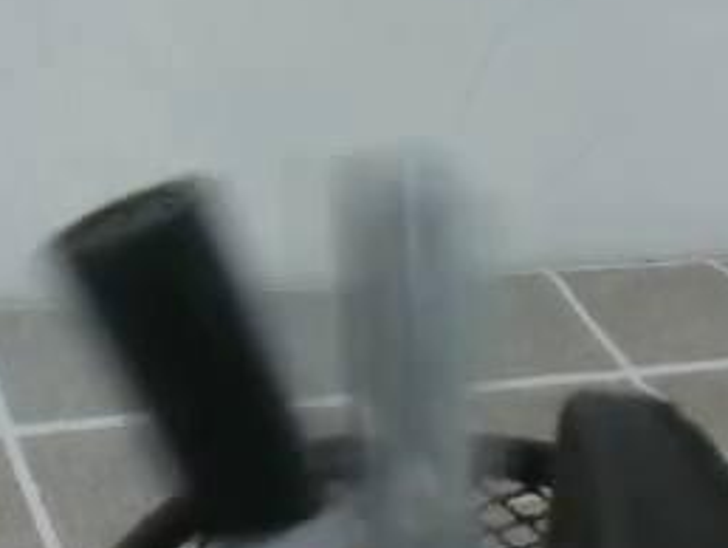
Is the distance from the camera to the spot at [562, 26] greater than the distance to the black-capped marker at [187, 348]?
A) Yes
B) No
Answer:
A
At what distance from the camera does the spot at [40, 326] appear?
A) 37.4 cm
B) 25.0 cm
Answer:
A
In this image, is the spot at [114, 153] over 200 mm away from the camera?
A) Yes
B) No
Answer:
A
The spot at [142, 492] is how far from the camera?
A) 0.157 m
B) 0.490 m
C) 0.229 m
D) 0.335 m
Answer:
D
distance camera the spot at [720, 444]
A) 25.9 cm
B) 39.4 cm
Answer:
B
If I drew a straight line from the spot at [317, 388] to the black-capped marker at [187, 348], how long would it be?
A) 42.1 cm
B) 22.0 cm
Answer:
B
